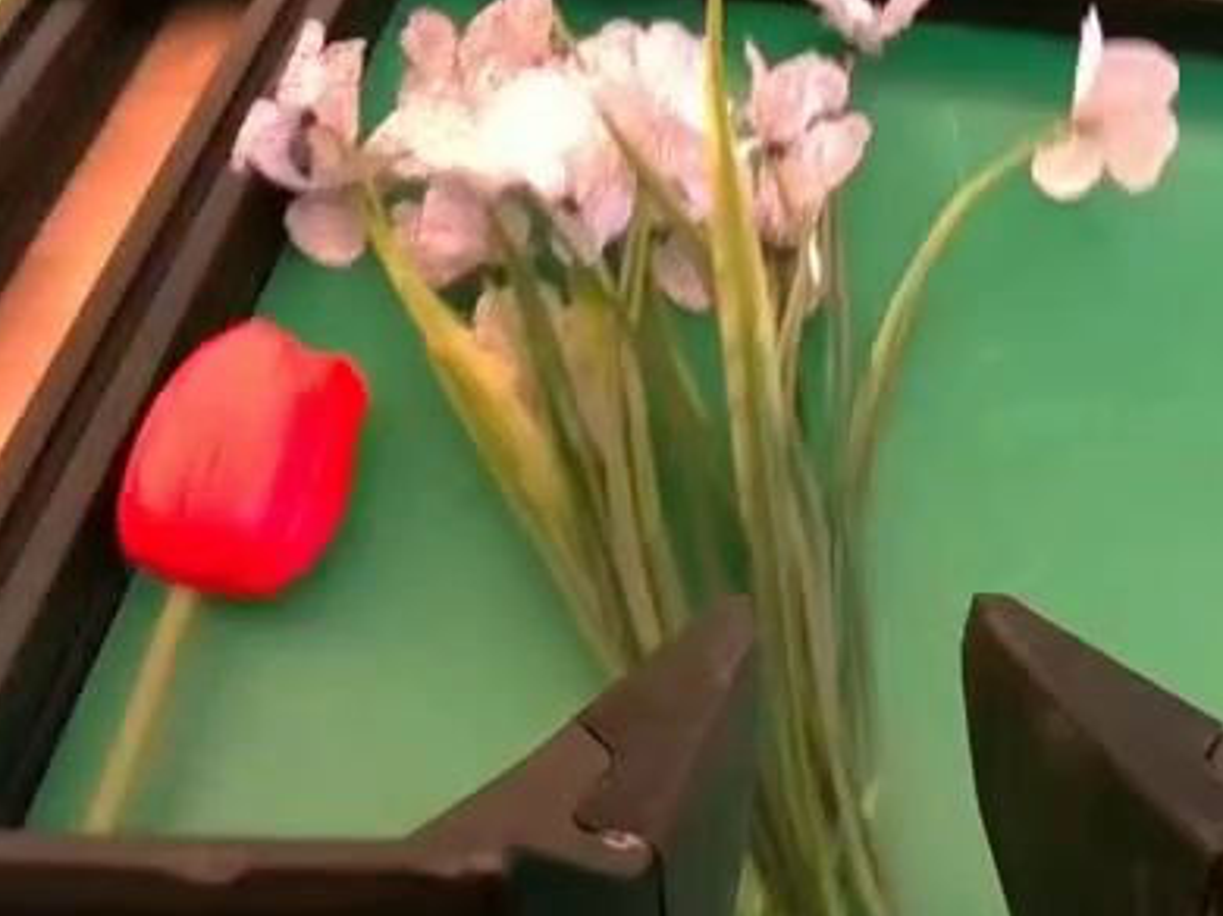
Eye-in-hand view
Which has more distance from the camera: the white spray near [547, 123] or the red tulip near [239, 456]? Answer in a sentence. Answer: I'd go with the white spray.
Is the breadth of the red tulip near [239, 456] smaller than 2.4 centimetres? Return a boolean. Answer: False
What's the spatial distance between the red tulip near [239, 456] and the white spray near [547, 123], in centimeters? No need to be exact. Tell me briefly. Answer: Approximately 9 centimetres.
